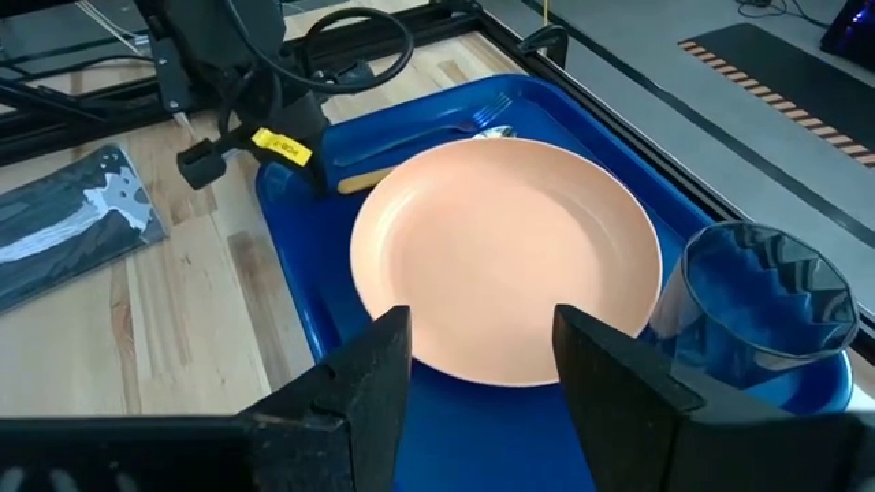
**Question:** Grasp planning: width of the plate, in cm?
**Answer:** 24.4

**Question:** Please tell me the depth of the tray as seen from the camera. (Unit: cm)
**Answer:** 30.3

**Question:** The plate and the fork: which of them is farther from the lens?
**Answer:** fork

